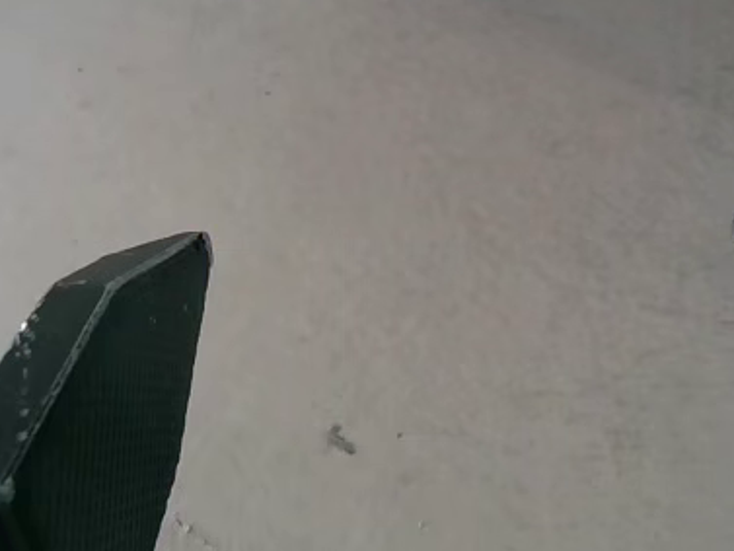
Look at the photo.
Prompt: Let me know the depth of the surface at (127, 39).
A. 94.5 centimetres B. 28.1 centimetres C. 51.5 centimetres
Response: B

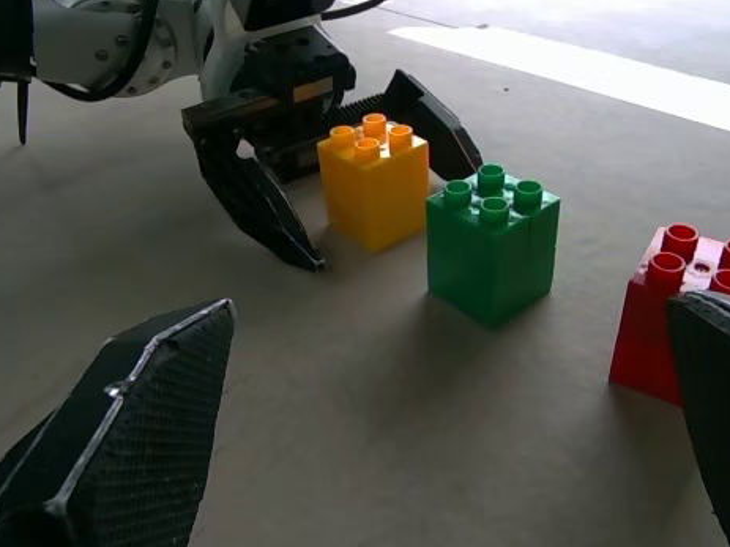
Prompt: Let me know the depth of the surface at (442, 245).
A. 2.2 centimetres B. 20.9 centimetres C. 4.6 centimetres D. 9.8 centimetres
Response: B

